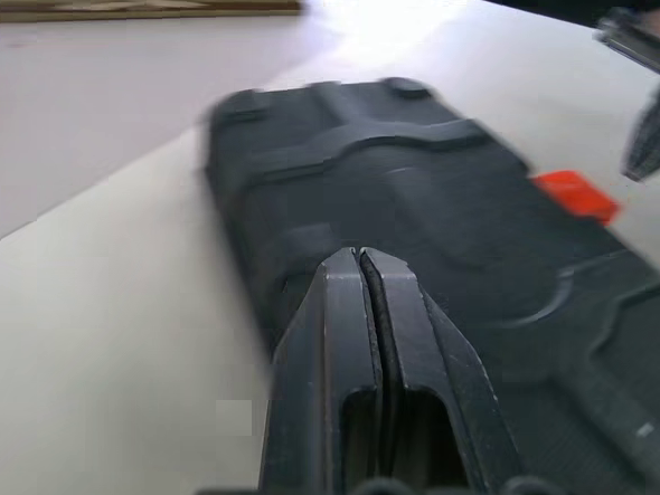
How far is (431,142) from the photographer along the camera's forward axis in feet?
0.734

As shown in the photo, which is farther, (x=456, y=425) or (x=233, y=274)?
(x=233, y=274)

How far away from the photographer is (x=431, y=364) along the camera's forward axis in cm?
6.3

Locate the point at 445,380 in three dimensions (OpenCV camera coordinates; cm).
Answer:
(1.6, 1.8, 6.1)

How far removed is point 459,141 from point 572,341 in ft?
0.398

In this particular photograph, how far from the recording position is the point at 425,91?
10.31 inches

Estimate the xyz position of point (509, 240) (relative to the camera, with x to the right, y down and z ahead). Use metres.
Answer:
(0.072, -0.003, 0.178)

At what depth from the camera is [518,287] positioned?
16.0 cm

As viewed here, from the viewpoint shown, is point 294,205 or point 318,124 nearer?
point 294,205

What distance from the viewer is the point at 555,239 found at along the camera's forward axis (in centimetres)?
18.2

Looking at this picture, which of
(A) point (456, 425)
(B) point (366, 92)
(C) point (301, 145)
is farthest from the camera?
(B) point (366, 92)

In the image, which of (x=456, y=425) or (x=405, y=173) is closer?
(x=456, y=425)

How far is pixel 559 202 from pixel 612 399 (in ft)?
0.322

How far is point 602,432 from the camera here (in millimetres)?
126

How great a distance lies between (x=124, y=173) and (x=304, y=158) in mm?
109

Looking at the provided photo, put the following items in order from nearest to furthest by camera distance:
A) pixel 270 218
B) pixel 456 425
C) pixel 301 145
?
pixel 456 425, pixel 270 218, pixel 301 145

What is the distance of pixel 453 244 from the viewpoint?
17.2cm

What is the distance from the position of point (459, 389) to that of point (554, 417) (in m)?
0.088

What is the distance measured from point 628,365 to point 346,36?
16.41 inches

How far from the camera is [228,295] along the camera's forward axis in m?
0.191

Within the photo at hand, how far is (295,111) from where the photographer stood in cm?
23.6

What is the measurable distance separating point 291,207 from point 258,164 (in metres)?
0.031

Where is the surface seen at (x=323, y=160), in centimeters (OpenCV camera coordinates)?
(-0.3, -4.1, 20.5)
